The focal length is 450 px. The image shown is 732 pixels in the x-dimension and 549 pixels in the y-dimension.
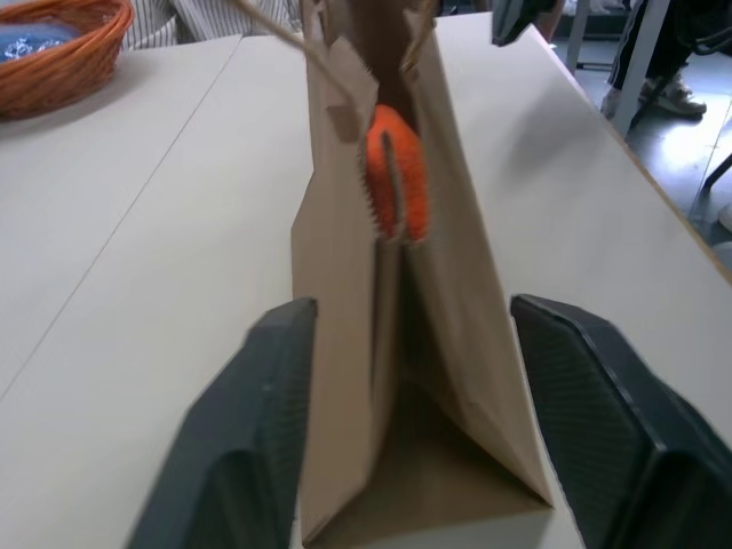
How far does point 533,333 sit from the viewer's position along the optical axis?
89 millimetres

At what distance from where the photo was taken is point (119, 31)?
55.2 cm

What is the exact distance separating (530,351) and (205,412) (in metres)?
0.06

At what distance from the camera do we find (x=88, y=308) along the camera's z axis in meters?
0.31

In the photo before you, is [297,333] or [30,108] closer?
[297,333]

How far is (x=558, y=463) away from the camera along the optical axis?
78 mm

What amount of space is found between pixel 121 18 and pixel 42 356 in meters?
0.47

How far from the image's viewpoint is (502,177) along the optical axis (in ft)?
1.20

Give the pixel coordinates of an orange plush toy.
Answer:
(413, 183)

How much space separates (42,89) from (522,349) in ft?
2.10

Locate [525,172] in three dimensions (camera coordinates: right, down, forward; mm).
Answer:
(132, -87, 370)

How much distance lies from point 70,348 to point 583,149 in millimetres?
422

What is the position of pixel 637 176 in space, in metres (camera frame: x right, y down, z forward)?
(0.215, -0.080, 0.353)

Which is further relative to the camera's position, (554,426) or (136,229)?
(136,229)

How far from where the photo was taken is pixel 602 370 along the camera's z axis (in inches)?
2.64

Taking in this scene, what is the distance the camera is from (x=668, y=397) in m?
0.06

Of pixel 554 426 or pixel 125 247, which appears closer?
pixel 554 426

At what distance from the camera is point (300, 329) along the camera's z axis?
8.0cm
